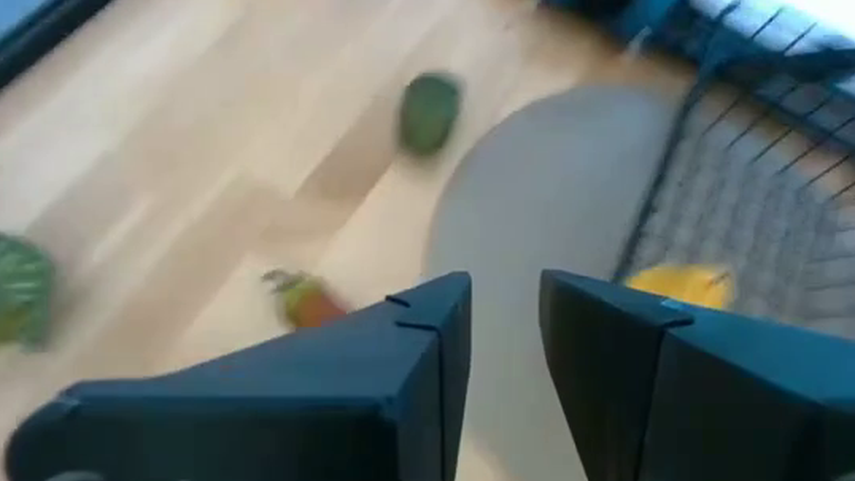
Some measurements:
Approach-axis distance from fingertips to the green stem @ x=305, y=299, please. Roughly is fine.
8in
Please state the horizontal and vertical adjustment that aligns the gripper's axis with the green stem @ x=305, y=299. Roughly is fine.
4in left, 5in down
